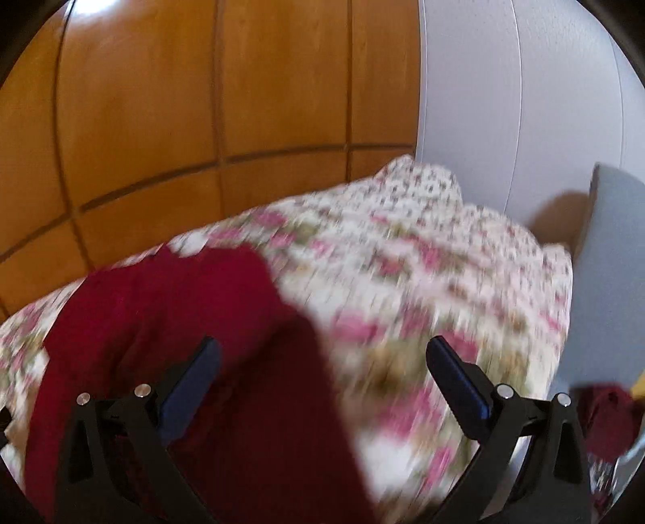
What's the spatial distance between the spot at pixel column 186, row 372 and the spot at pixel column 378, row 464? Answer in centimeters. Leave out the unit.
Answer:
17.8
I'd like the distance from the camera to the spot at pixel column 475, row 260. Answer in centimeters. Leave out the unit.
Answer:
40.6
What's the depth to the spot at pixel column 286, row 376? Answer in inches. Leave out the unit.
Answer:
8.5
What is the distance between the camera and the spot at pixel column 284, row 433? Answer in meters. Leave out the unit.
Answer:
0.170
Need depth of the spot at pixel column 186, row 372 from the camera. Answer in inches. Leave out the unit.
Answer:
3.0
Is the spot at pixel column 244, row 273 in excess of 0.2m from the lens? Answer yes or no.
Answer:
Yes.
